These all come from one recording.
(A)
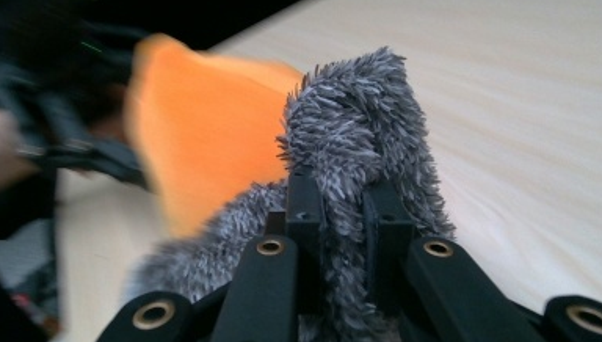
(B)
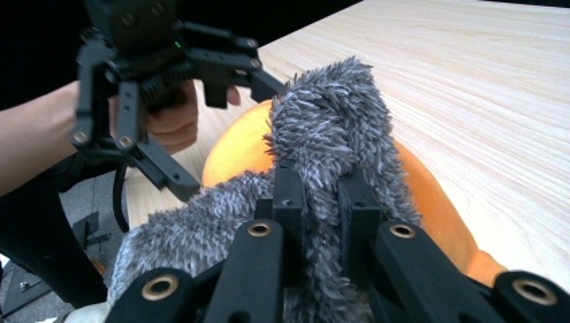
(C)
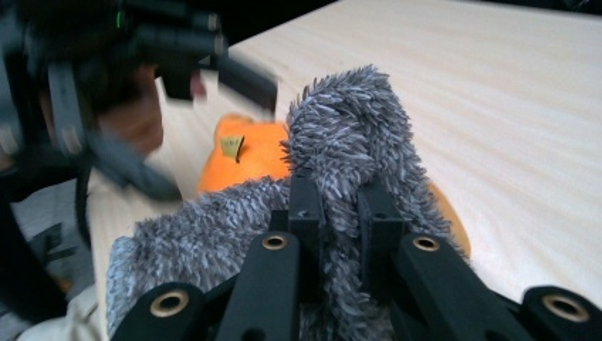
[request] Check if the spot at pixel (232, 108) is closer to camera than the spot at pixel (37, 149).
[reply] no
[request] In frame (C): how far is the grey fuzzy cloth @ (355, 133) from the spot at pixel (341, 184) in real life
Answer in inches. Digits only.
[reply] 0.7
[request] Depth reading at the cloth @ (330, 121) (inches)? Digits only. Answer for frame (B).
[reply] 3.6
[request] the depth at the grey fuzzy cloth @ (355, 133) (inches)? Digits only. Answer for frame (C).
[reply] 3.8
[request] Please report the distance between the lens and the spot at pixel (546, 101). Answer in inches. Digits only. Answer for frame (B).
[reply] 10.7
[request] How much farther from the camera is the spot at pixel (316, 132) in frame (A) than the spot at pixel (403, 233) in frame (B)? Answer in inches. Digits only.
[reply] 0.9
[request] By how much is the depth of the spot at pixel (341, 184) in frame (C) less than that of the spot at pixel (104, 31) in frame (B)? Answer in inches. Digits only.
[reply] 3.5
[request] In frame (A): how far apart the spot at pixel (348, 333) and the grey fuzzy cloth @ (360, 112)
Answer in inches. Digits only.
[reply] 2.2
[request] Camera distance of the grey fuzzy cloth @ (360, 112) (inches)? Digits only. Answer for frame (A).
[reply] 3.7
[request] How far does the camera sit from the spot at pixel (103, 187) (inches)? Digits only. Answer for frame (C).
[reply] 12.7
